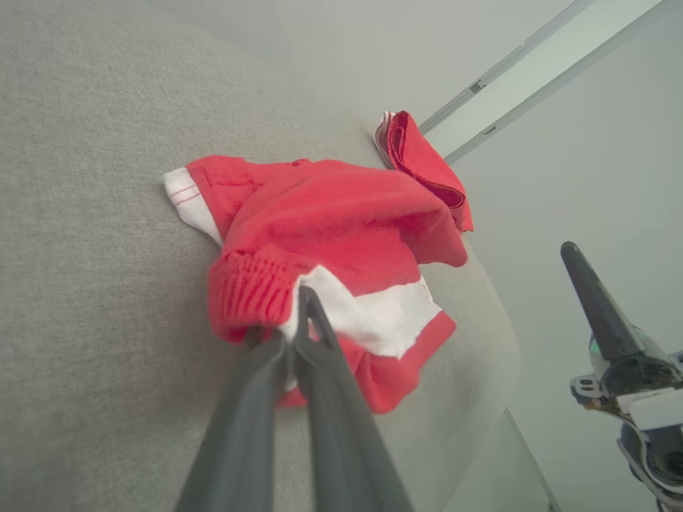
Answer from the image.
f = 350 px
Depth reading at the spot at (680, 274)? 32.1 inches
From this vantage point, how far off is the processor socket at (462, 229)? Not in this picture
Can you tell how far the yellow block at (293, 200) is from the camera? Not found
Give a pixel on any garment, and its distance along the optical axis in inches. (332, 235), 6.9 inches
